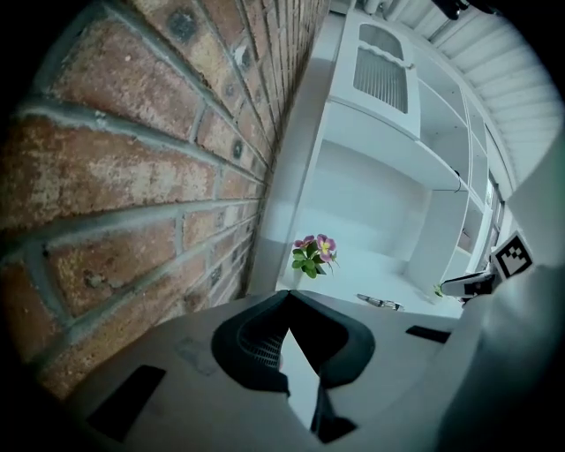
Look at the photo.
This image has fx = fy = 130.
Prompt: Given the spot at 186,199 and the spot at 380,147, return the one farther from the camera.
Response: The spot at 380,147.

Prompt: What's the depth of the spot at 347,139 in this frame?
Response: 42.6 cm.

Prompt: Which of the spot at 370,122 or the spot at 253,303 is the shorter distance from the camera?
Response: The spot at 253,303.

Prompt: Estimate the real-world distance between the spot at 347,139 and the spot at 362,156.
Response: 20.7 cm.

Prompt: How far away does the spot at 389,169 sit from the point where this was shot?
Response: 57.2 cm.

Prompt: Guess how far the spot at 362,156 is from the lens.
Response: 56.8 cm.

